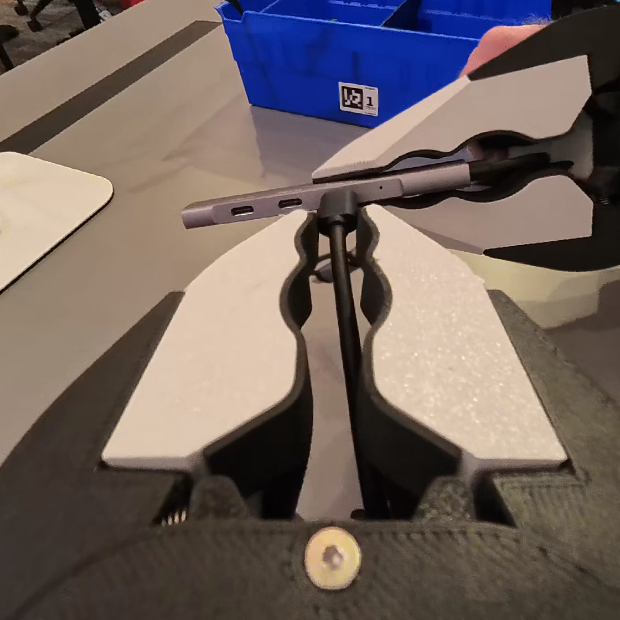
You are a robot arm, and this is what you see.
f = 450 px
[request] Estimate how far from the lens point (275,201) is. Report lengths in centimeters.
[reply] Approximately 15.1 cm.
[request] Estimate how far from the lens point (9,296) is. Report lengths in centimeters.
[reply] Approximately 33.1 cm.
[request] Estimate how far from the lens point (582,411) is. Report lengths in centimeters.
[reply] Approximately 7.0 cm.
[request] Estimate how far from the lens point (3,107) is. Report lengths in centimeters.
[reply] Approximately 51.2 cm.
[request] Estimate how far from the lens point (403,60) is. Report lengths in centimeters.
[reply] Approximately 35.2 cm.
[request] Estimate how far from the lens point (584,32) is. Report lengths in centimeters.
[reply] Approximately 13.2 cm.
